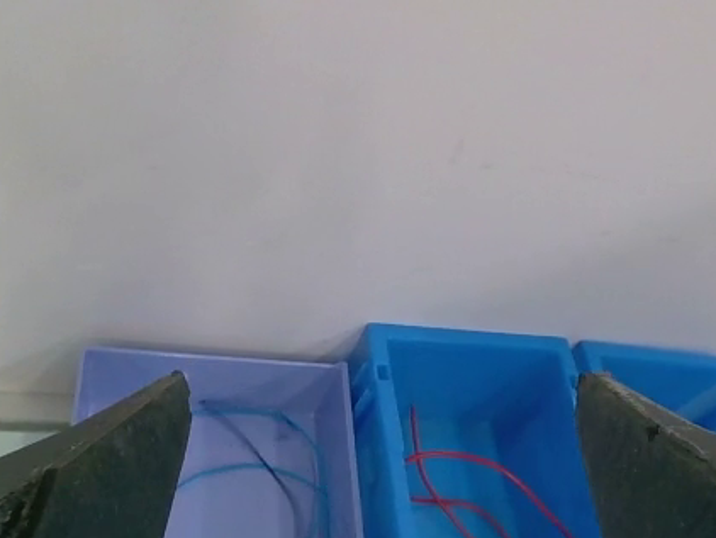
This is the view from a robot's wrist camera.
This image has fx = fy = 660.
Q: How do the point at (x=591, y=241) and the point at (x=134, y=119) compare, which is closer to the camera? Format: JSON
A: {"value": "point at (x=134, y=119)"}
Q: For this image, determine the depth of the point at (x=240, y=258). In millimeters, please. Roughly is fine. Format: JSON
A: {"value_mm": 367}
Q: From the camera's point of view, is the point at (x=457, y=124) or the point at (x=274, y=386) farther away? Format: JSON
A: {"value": "point at (x=274, y=386)"}
